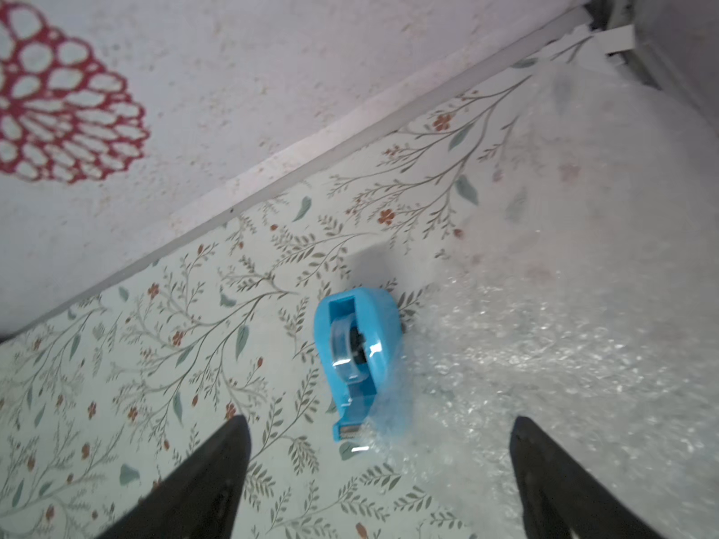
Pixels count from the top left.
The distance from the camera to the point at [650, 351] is 168mm.
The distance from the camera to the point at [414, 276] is 242mm.
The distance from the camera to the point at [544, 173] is 214mm.
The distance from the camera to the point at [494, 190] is 228mm.
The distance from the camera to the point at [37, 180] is 307mm.
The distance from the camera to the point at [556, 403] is 183mm.
